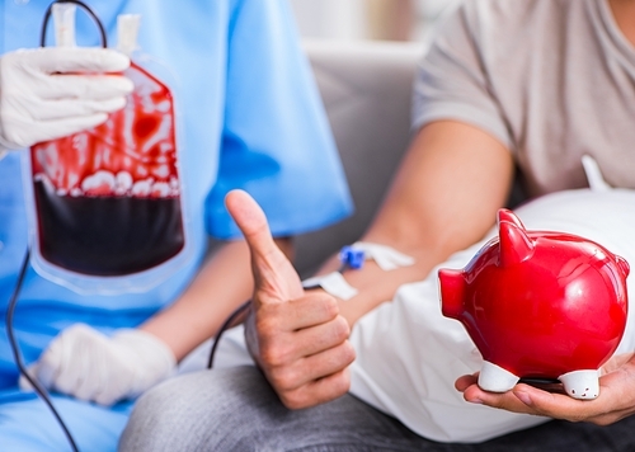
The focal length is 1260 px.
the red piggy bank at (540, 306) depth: 77.9 centimeters.
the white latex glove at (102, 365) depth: 104.6 centimeters.
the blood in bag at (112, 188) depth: 108.1 centimeters.
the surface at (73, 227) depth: 108.5 centimeters.
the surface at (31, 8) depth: 104.9 centimeters.
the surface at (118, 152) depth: 108.1 centimeters.
